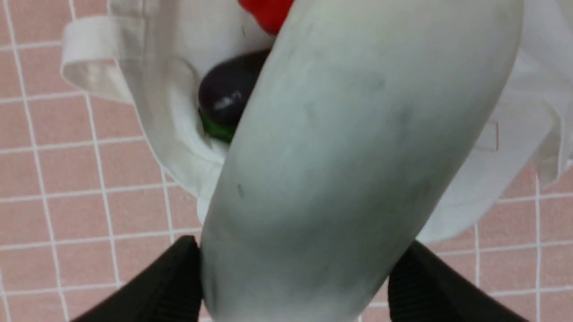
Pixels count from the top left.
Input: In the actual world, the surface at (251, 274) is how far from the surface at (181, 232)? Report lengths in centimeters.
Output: About 23.8 centimeters, straight-line.
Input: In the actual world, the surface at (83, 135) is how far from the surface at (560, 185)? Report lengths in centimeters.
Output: About 36.9 centimeters, straight-line.
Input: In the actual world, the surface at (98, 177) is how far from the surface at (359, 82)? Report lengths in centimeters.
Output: About 28.4 centimeters, straight-line.
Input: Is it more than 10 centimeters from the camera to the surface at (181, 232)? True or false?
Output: true
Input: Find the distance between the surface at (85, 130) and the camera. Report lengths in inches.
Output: Somewhere near 12.1 inches.
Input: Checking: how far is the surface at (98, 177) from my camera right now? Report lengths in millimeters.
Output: 312 millimeters.
